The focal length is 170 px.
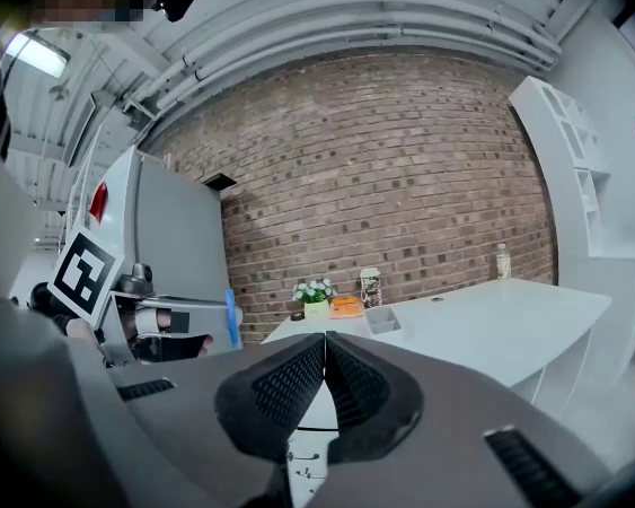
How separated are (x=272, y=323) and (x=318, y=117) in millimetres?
1208

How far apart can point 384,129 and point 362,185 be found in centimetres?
36.2

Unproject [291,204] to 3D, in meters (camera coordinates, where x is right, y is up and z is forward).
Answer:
(-0.138, 0.258, 0.870)

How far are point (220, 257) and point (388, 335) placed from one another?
85.7 centimetres

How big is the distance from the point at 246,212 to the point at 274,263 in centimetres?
33.9

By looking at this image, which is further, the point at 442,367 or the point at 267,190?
the point at 267,190

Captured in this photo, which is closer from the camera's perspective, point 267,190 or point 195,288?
point 195,288

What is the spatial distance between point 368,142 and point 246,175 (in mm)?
718

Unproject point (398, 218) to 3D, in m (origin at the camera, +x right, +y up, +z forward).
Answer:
(0.393, 0.172, 0.762)

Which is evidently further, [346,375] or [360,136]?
[360,136]

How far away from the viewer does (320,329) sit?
0.647 metres

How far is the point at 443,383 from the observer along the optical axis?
4.6 centimetres

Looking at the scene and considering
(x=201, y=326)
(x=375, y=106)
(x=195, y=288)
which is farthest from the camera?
(x=375, y=106)

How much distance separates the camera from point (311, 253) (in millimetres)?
856

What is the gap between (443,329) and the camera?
1.382 feet

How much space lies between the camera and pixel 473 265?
0.684m

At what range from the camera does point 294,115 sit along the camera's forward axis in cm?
85.3

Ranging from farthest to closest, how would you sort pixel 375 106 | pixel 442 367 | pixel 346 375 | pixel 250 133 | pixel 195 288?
pixel 250 133 → pixel 375 106 → pixel 195 288 → pixel 346 375 → pixel 442 367

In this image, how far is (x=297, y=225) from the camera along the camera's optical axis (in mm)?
867

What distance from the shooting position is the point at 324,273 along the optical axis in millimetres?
846

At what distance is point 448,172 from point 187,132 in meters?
1.906

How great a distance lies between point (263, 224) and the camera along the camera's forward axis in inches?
35.66

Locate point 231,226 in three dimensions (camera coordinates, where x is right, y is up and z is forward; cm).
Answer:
(-51.0, 16.1, 94.9)
